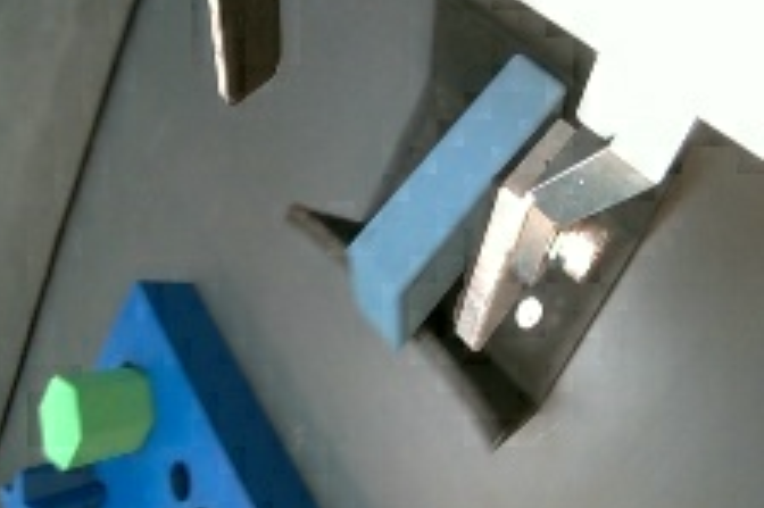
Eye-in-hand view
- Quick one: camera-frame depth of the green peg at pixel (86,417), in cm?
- The green peg at pixel (86,417) sits about 29.7 cm away.
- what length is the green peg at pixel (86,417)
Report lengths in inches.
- Approximately 2.4 in.
